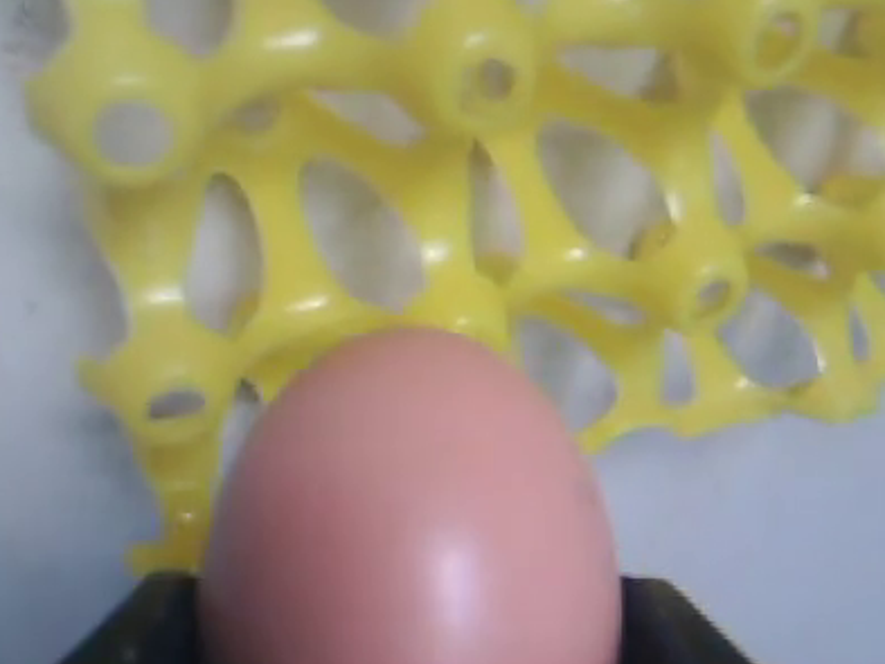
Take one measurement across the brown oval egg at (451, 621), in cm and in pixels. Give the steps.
Real size ≈ 4.0 cm
Edges: (207, 656), (617, 598)
Size in the image = √((617 - 207)² + (656 - 598)²) = 414 px
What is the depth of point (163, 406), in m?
0.179
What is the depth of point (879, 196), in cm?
21.2
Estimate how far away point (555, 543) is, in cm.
10.2
